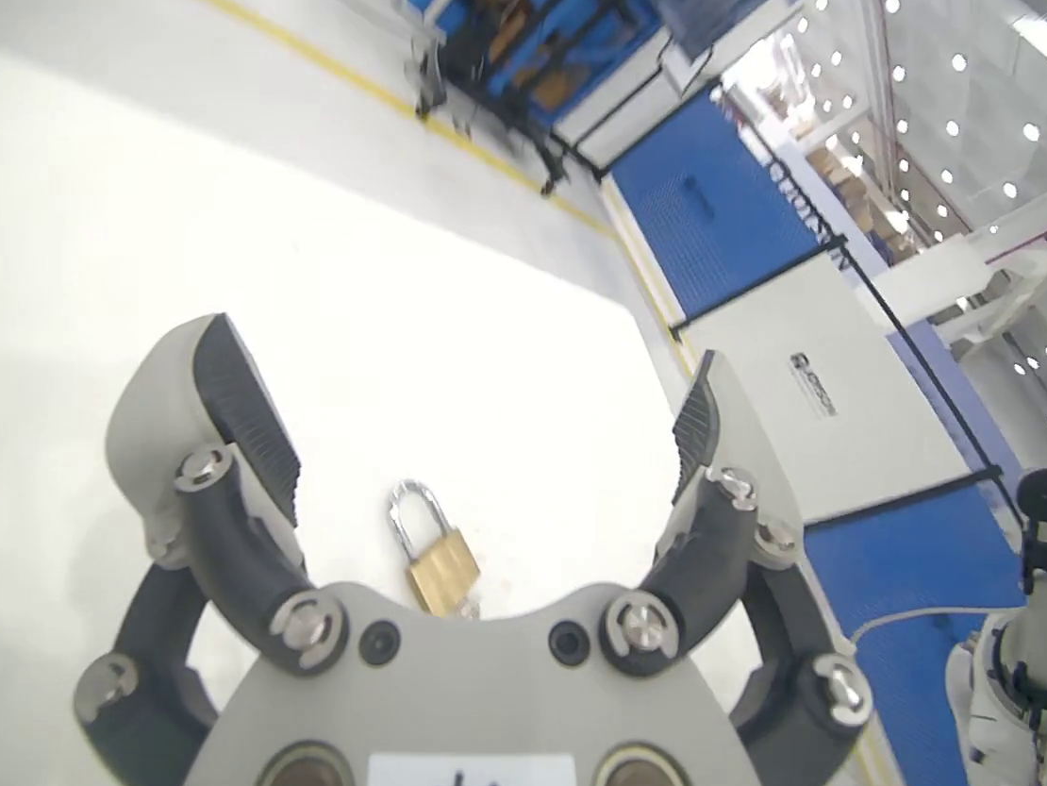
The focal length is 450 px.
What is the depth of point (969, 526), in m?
2.131
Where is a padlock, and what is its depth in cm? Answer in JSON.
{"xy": [444, 571], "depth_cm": 27.0}
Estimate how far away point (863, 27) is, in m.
5.272
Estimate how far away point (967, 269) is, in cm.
526.5
